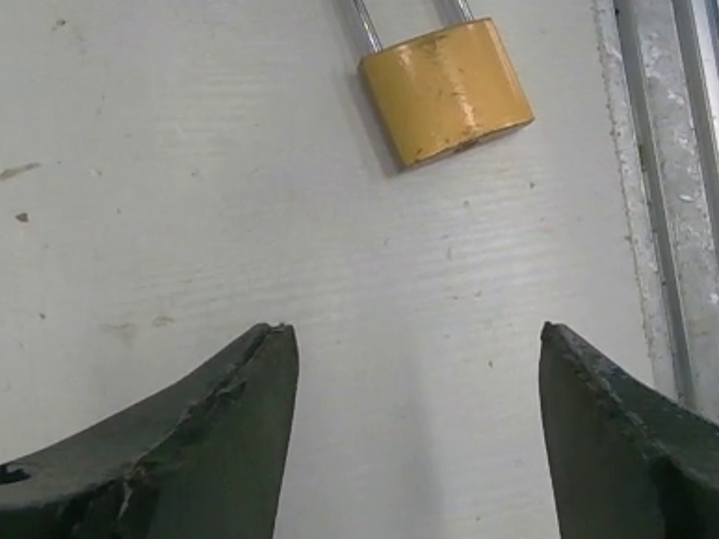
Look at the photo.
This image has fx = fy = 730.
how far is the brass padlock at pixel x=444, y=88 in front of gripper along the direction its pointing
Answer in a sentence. Only counting the approach direction, the brass padlock at pixel x=444, y=88 is forward of the fingertip plane by 14.4 cm.
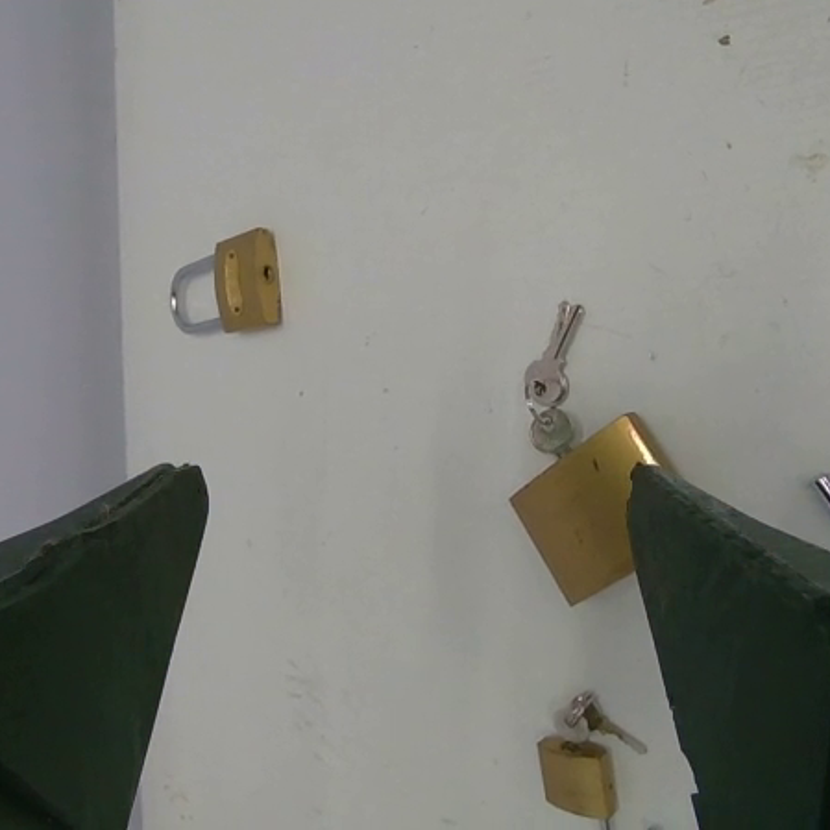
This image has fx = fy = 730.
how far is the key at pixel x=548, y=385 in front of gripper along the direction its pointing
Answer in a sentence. Only counting the approach direction, the key at pixel x=548, y=385 is forward of the fingertip plane by 11.4 cm.
